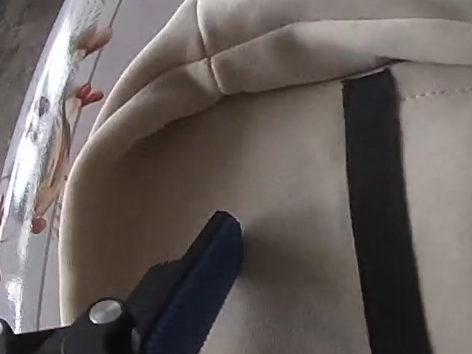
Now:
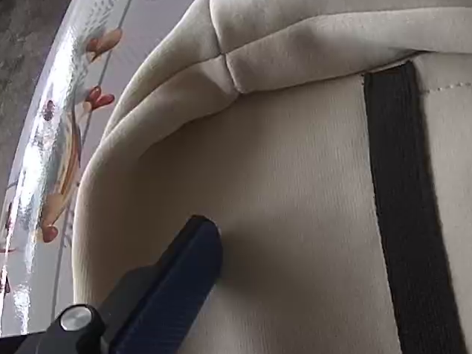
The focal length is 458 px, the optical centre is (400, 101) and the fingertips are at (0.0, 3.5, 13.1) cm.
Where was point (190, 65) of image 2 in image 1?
[176, 66]
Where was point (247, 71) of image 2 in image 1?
[231, 74]
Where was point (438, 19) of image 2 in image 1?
[415, 30]
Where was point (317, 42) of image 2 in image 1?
[298, 47]
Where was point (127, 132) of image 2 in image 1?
[114, 129]
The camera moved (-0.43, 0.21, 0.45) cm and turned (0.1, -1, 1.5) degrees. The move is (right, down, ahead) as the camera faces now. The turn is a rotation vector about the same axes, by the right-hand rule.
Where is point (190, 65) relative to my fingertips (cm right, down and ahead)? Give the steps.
Same point in image 1: (176, 66)
Lens distortion: too large to triangulate
Depth ≈ 12.0 cm
Right of the camera ≈ -6.0 cm
Down from the camera ≈ -1.0 cm
From the fingertips = (right, down, depth) - fingertips = (-6.0, -1.0, 12.0) - (0.0, 3.5, 13.1) = (-6.0, -4.5, -1.1) cm
Would closing now pinch that exact spot? no
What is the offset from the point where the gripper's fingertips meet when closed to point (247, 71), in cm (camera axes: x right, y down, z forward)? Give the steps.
Same point in image 1: (231, 74)
Lens distortion: small
Without the rotation = (231, 74) rotated by (-0.1, 1, -1.5) degrees = (239, 79)
Parallax in x = 239 - 247 = -8 px, too small to triangulate
Depth ≈ 12.5 cm
Right of the camera ≈ -4.4 cm
Down from the camera ≈ -0.8 cm
From the fingertips = (right, down, depth) - fingertips = (-4.4, -0.8, 12.5) - (0.0, 3.5, 13.1) = (-4.4, -4.3, -0.6) cm
Would closing now pinch that exact spot? no
